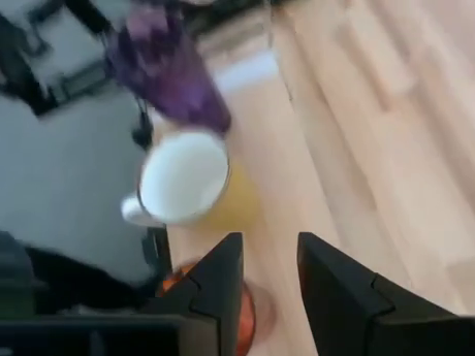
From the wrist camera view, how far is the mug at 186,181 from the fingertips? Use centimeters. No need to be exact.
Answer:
about 19 cm
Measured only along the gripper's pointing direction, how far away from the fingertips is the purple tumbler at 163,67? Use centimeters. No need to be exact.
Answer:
about 25 cm
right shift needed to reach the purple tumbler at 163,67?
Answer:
no
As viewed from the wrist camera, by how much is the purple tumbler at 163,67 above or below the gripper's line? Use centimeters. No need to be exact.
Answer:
5 cm up
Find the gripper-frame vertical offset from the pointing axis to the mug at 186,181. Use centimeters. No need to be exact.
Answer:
4 cm down
